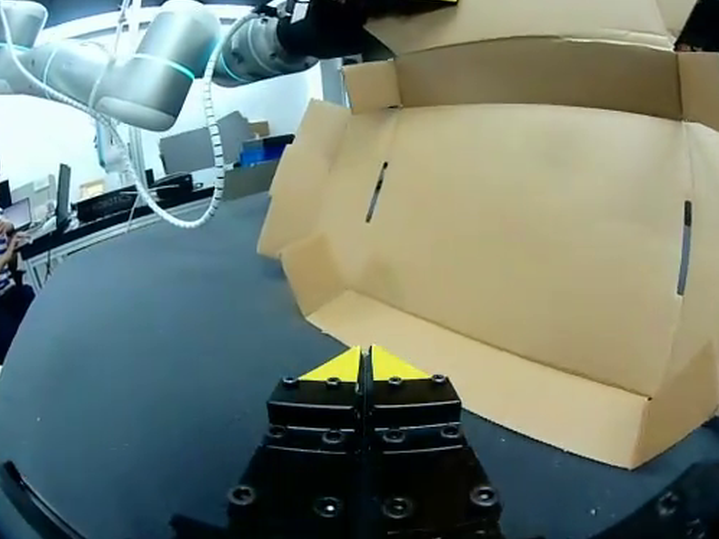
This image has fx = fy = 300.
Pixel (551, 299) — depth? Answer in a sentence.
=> The depth is 11.7 centimeters.
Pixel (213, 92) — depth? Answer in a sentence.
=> The depth is 256.6 centimeters.
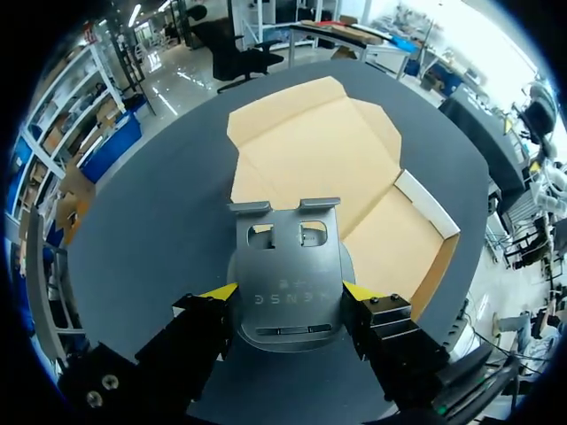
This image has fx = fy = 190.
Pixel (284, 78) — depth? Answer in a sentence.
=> The depth is 41.2 centimeters.
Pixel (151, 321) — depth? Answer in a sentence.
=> The depth is 18.8 centimeters.
